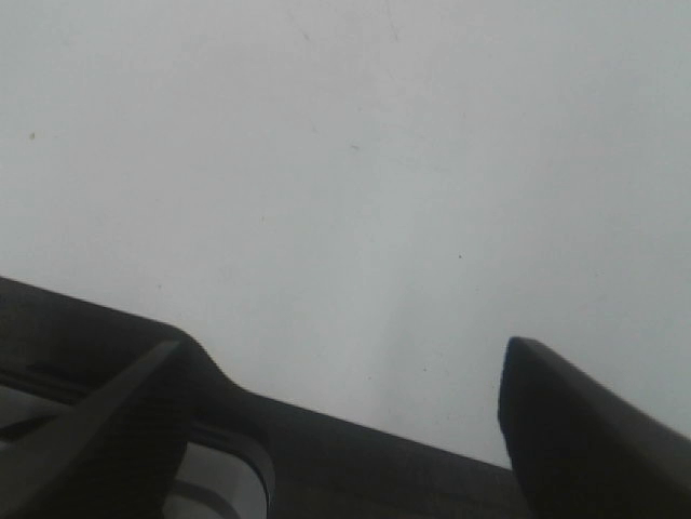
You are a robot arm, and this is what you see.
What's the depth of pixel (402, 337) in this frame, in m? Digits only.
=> 0.331
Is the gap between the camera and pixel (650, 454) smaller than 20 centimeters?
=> yes
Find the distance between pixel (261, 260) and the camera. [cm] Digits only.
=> 33.7
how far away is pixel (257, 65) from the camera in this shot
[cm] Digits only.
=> 35.2
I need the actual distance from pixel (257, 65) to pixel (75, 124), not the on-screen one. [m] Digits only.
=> 0.122
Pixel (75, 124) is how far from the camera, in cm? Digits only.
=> 34.6
